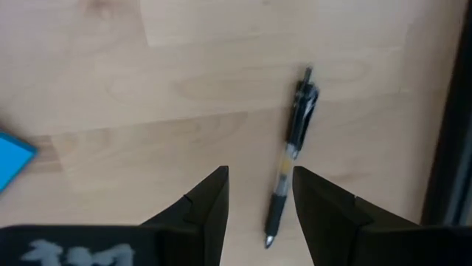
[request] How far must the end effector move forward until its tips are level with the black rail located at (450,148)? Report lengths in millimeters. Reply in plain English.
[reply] 64 millimeters more.
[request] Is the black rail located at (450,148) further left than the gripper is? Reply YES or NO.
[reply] NO
